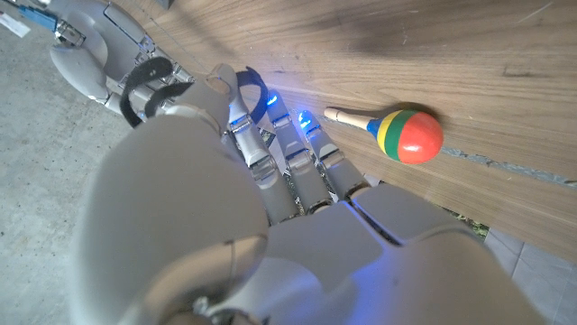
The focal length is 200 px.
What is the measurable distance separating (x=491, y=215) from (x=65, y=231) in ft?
3.995

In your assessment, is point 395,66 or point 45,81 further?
point 45,81

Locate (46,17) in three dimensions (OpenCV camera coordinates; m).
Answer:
(-0.273, -0.157, 0.232)

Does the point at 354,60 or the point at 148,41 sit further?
the point at 148,41

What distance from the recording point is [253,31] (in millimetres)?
290

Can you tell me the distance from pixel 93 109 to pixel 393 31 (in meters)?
0.904

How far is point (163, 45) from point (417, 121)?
0.757m

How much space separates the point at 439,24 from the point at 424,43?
1.8 cm

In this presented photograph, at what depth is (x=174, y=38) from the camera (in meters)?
0.528

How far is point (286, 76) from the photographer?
34.9cm

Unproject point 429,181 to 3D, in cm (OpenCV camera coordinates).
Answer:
(27.4, 2.5, 37.9)

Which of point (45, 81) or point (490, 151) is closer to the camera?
point (490, 151)

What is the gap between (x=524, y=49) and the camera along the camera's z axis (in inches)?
5.14

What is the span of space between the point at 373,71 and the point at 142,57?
0.326m

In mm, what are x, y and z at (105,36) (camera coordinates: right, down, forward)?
(-238, -159, 269)

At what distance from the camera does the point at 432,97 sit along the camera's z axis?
20.6cm

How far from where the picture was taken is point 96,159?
726 millimetres

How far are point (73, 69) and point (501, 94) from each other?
1.446 feet

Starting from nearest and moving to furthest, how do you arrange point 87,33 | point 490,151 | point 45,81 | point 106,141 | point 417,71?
point 417,71 < point 490,151 < point 87,33 < point 45,81 < point 106,141

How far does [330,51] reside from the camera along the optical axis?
234 millimetres

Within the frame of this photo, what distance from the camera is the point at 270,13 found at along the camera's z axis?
0.237 meters

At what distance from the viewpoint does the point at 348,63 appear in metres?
0.234

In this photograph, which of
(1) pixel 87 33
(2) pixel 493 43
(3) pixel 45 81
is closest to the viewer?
(2) pixel 493 43
